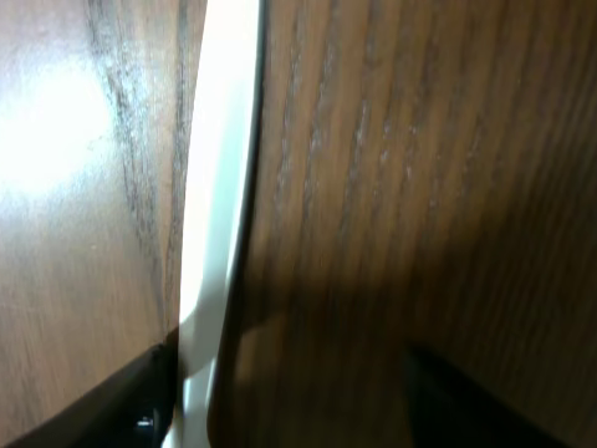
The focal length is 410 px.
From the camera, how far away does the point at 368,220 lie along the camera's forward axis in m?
0.08

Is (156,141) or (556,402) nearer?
(156,141)

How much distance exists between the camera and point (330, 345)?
0.09 metres

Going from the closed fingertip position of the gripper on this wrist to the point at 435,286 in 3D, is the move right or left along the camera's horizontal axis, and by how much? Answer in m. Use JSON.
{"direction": "right", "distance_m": 0.034}

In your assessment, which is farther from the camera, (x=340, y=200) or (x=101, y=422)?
(x=340, y=200)

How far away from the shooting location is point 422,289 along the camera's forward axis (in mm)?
89

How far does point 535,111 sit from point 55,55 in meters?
0.09

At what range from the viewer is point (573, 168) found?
8.0cm

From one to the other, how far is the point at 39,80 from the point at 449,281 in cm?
9.2

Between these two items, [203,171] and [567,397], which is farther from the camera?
[567,397]

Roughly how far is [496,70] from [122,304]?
0.297ft

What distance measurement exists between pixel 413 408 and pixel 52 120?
0.10 m

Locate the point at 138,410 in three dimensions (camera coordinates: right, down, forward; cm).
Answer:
(-3.0, 3.5, 7.3)

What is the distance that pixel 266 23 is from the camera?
71mm

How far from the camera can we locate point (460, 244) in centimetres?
8.5

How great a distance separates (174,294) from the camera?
0.09 meters

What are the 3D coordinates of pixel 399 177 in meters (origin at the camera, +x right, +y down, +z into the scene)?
(0.020, -0.009, 0.081)

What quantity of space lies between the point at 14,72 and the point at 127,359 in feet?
0.21

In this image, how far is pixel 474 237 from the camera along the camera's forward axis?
0.278 feet

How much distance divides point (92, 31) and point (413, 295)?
0.08 m

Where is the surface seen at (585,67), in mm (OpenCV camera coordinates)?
(52, -28, 74)

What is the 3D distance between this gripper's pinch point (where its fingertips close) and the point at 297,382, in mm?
6

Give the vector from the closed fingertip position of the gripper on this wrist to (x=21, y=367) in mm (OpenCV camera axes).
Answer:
(-64, 1, 1)

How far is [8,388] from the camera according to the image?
0.321 feet

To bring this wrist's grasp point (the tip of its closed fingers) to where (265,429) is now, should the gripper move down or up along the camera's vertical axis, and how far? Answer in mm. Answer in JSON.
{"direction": "down", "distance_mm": 18}
